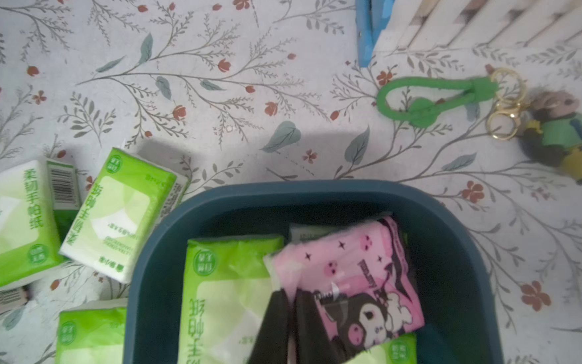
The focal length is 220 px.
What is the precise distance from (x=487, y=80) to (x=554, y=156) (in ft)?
0.22

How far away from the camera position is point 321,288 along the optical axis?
0.293 feet

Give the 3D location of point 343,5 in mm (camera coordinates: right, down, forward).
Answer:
(46, -145, 193)

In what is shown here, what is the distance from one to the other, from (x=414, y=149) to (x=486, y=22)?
0.316 feet

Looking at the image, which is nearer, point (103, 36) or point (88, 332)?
point (88, 332)

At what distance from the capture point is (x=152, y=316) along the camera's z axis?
0.361 feet

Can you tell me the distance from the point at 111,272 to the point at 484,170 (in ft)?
0.88

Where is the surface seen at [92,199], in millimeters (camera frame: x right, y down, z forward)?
(-134, 11, 151)

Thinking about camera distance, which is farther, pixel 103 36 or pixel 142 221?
pixel 103 36

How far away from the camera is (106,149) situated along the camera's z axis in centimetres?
18.5

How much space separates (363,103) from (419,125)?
1.79 inches

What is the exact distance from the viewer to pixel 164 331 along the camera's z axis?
0.388 ft

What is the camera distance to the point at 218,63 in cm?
19.1

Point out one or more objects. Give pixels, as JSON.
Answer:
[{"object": "box", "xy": [320, 189]}]

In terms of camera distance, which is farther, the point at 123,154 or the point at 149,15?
the point at 149,15

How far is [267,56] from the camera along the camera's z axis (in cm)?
19.0

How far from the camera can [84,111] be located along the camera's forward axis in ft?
0.62

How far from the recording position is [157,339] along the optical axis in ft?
0.37
